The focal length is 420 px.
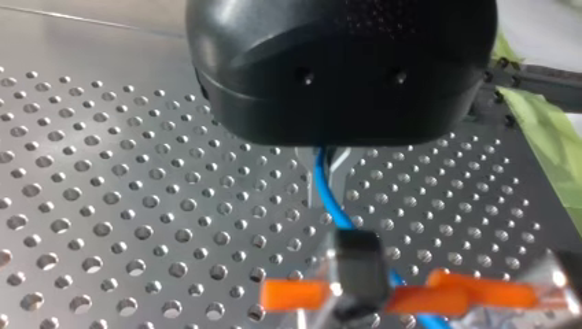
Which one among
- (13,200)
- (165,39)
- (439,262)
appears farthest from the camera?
(165,39)

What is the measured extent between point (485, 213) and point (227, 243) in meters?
0.174

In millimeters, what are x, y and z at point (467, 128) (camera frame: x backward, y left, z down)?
(-337, -138, -40)

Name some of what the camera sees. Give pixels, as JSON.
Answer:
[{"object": "blue cable", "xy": [336, 211]}, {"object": "fork clip", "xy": [357, 267]}]

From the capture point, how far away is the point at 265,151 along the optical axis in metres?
0.272

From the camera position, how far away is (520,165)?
322 mm

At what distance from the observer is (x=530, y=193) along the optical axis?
0.304 m

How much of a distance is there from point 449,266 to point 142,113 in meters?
0.214

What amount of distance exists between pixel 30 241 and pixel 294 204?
137 millimetres

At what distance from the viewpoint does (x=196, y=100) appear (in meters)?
0.289

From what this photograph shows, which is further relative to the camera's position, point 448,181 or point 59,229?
point 448,181

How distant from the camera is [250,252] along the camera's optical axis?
0.736ft

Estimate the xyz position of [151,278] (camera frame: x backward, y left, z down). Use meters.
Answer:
(-0.204, 0.070, 0.050)

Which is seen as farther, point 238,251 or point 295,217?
point 295,217

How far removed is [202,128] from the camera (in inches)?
10.82

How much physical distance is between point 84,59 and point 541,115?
367 millimetres

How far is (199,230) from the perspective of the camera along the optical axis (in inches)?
8.90

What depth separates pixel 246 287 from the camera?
211 millimetres
